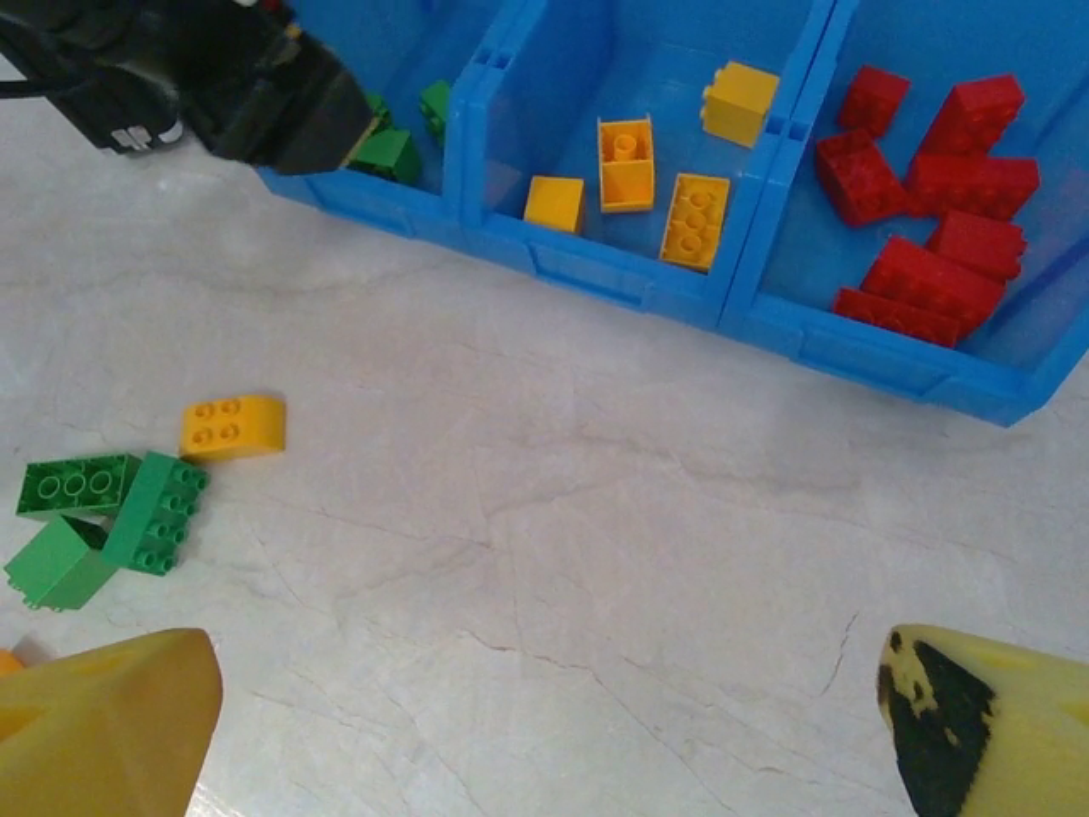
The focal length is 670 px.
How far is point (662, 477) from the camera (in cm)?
36.7
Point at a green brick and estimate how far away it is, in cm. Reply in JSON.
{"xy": [148, 531], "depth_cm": 35.9}
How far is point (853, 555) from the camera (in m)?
0.341
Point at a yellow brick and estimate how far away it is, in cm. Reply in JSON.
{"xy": [235, 426], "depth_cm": 38.7}
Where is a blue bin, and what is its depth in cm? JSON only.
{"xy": [940, 43], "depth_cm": 38.7}
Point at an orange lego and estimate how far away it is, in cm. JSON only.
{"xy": [698, 211], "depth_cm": 40.3}
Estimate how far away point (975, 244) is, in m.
0.366
